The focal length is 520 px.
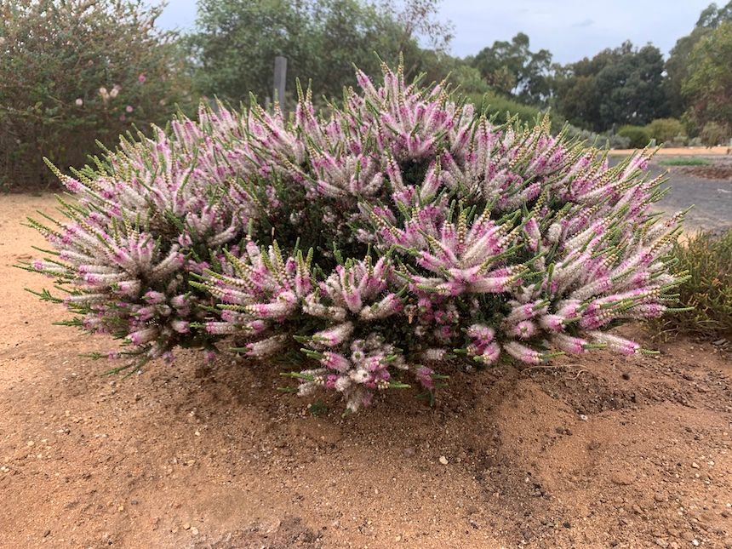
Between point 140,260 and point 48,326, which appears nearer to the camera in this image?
point 140,260

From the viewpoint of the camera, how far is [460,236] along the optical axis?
6.38 feet

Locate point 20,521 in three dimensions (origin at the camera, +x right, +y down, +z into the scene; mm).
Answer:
(-1457, 1042, 2211)

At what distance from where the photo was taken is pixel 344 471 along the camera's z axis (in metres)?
2.48

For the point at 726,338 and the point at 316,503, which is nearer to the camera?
the point at 316,503

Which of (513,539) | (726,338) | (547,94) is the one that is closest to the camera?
(513,539)

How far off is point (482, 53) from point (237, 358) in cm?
6082

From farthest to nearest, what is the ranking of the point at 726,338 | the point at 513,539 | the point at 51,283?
the point at 51,283, the point at 726,338, the point at 513,539

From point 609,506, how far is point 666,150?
30.0 metres

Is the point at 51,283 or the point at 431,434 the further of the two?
the point at 51,283

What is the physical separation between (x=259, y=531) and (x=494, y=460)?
1.16m

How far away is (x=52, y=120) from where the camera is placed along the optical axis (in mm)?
8617

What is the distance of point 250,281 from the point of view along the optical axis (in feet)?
6.95

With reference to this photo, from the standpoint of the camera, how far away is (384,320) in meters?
2.27

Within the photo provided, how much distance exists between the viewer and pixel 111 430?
2.77 metres

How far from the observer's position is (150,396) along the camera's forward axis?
3086 millimetres

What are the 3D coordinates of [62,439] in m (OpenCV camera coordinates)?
(-1.56, 0.85, 2.70)

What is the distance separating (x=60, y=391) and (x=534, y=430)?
273cm

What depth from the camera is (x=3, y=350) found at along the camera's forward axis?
12.1ft

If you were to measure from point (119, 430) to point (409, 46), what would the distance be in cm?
1873

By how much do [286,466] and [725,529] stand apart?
1.90m

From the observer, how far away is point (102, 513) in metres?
2.25

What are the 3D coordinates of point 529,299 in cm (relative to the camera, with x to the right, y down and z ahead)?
(65, 10, 208)
